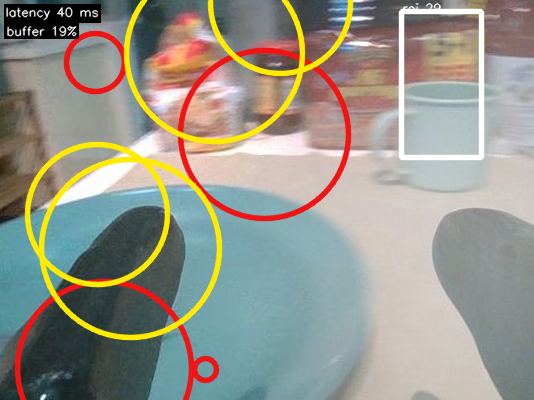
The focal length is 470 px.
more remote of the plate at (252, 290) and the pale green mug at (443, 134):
The pale green mug.
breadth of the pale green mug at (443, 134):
10 centimetres.
